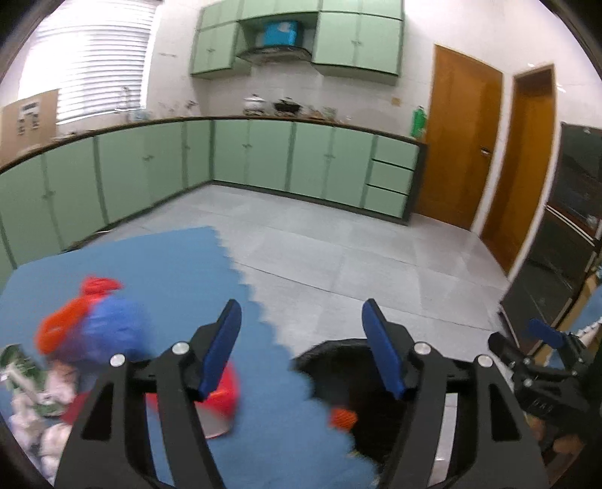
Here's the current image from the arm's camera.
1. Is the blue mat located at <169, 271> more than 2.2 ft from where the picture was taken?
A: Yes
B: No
B
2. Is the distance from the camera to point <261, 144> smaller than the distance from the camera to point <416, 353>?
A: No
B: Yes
A
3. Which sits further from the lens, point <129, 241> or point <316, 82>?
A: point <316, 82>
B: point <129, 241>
A
